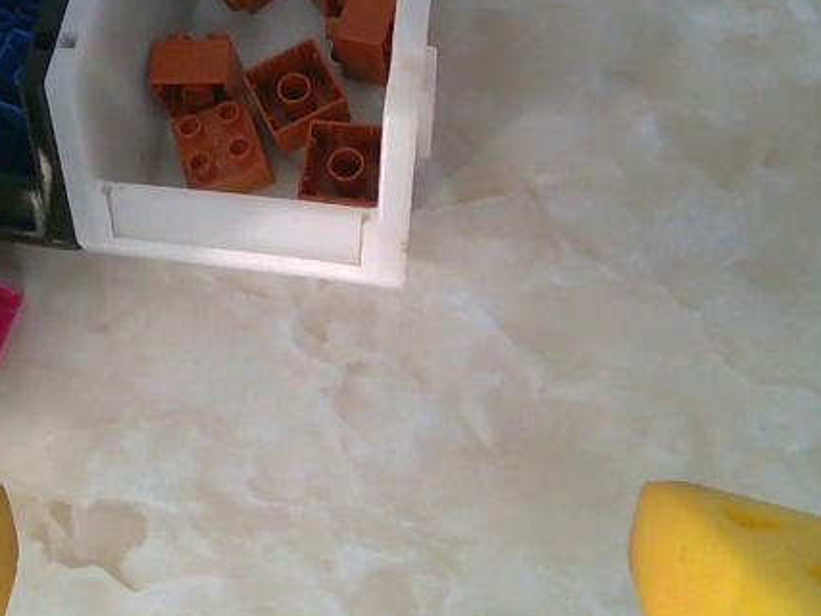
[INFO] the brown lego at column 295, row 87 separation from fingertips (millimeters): 225
